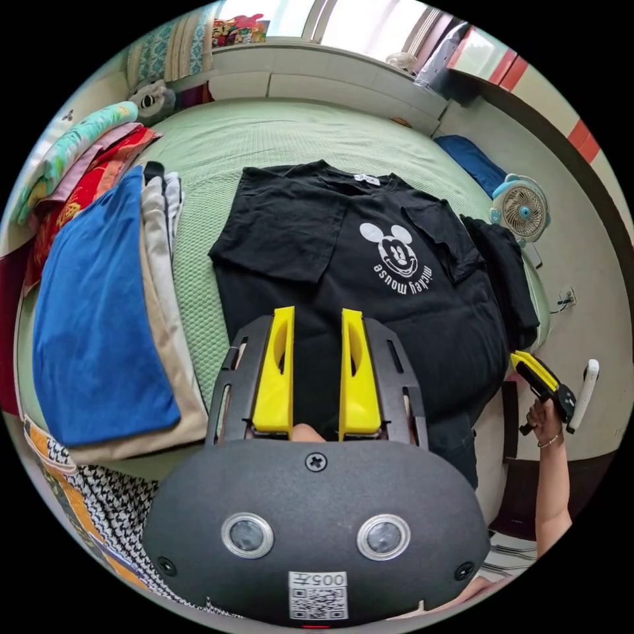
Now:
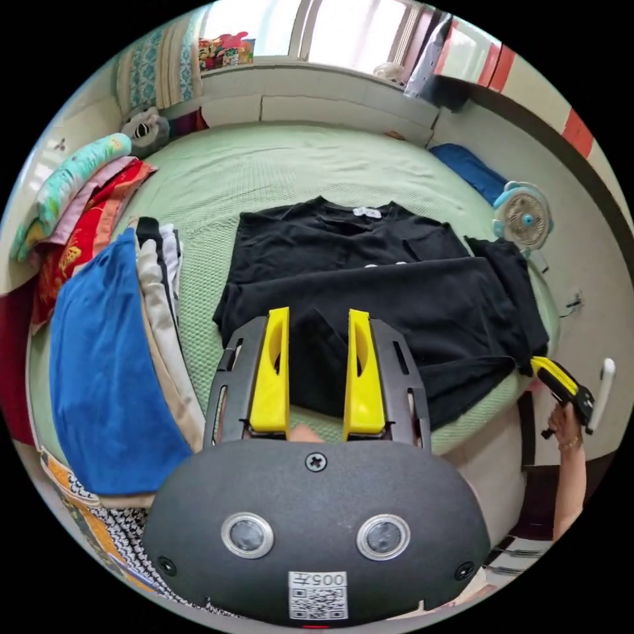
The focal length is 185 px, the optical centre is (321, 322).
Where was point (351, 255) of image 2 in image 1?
[348, 212]
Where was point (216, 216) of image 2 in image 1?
[218, 171]
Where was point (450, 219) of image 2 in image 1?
[447, 198]
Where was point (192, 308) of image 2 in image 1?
[188, 248]
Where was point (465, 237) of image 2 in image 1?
[462, 215]
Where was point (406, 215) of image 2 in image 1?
[405, 188]
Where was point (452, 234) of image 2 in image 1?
[449, 210]
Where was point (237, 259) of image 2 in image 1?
[237, 205]
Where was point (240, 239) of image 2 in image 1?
[241, 189]
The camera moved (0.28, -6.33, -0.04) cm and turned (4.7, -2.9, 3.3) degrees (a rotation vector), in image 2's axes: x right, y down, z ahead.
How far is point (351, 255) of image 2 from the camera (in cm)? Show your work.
Same point in image 1: (348, 212)
Lens distortion: too large to triangulate
Depth by eye ~ 34.2 cm
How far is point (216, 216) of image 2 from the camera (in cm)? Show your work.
Same point in image 1: (218, 171)
Lens distortion: too large to triangulate
Depth by eye ~ 33.2 cm
